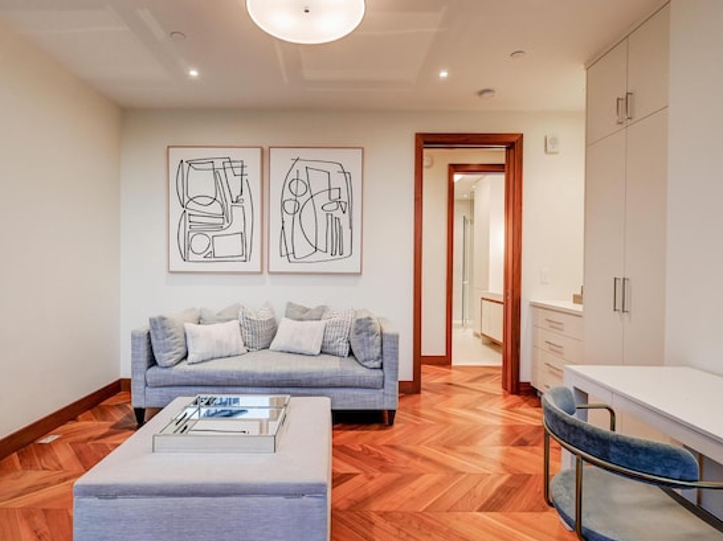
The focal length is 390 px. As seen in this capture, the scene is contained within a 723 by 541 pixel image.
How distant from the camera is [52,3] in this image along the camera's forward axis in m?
2.21

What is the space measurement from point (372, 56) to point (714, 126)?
6.31ft

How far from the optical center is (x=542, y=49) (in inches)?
103

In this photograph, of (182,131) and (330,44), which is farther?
(182,131)

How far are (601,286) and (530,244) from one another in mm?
1175

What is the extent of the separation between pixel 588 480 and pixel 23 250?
325 cm

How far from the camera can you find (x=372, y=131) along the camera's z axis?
3631 millimetres

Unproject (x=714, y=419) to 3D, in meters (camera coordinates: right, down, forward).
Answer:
(1.02, 0.43, 1.11)

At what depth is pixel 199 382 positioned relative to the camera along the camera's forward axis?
2.78m

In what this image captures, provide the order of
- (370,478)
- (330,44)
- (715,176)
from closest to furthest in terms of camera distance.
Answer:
(715,176) → (370,478) → (330,44)

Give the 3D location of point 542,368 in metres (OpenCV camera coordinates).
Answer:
(1.58, 0.86, 3.40)

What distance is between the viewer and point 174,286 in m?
3.61

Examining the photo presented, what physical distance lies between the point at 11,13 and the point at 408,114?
2.75m

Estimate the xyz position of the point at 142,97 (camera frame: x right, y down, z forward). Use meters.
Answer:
(-1.84, -1.45, 3.36)

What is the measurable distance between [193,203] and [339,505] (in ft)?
9.29

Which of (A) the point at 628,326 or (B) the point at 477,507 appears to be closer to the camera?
(B) the point at 477,507

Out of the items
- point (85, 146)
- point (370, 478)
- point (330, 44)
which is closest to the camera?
point (370, 478)

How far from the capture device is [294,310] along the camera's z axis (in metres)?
3.39

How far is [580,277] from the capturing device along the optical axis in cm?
363

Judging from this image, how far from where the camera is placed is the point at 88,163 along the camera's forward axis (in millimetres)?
3161

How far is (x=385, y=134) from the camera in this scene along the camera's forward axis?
3.63m

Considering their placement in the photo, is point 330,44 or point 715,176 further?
point 330,44

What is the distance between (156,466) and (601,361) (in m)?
2.52
